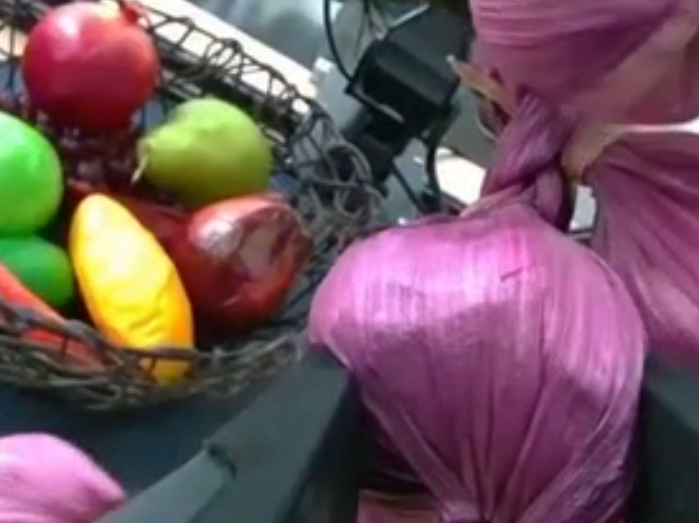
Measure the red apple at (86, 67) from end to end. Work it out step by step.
True size ≈ 8.0 cm
Edges: (21, 67), (158, 67)
Size in pixels = 158 - 21 = 137 px
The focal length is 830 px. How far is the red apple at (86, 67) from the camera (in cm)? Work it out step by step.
Distance from the camera = focal length × true size / size in pixels = 830 × 8.0 / 137 = 48.5 cm
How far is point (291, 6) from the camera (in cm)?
253.1
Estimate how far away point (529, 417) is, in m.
0.090
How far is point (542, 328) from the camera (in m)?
0.091
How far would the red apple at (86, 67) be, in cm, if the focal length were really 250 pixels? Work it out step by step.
Distance from the camera = focal length × true size / size in pixels = 250 × 8.0 / 137 = 14.6 cm
